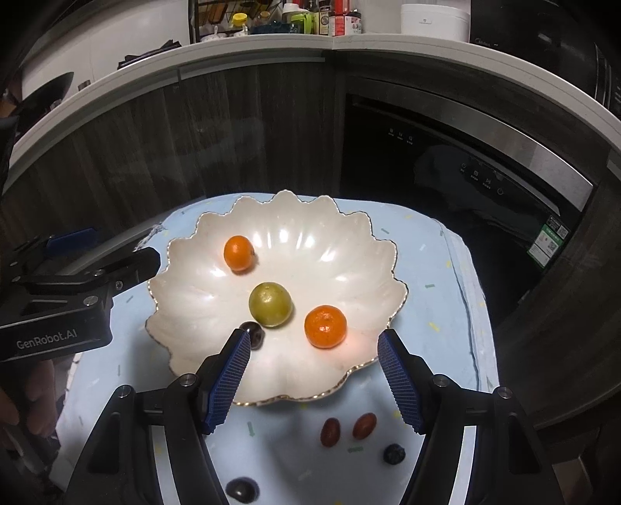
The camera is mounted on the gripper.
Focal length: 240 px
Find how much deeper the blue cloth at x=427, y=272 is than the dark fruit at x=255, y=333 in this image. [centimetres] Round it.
Estimated 8 cm.
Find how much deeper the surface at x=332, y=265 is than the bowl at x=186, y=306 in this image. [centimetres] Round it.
Estimated 5 cm.
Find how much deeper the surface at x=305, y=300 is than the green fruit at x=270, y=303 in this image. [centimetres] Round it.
Estimated 5 cm.
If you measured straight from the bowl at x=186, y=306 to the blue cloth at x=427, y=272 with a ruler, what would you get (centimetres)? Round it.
32 cm
